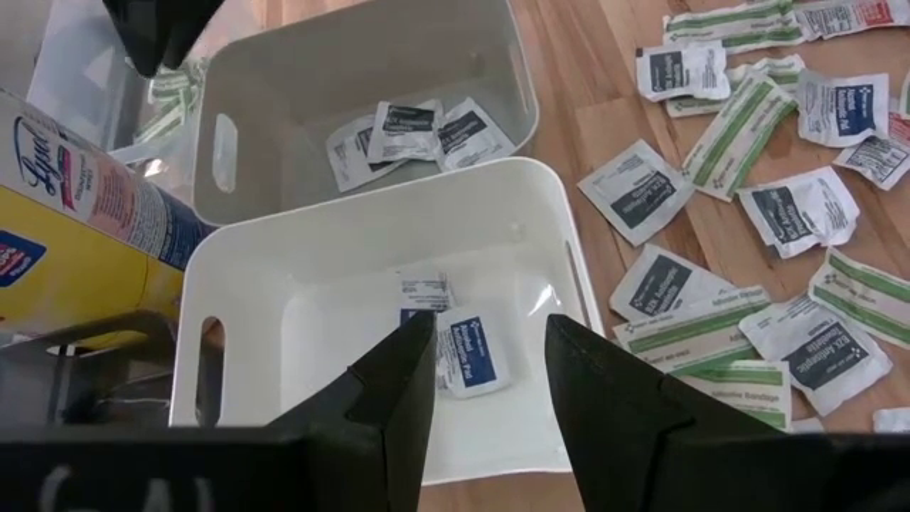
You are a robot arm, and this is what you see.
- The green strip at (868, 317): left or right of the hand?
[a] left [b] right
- [b]
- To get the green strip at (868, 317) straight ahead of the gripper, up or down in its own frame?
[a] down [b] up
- [a]
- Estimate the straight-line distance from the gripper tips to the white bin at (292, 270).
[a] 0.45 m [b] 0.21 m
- [b]
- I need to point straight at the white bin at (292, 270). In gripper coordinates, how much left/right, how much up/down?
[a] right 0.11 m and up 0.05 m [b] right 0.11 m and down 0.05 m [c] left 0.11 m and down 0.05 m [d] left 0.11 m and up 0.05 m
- [c]
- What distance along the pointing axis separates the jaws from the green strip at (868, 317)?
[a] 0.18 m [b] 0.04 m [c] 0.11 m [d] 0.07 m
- [c]
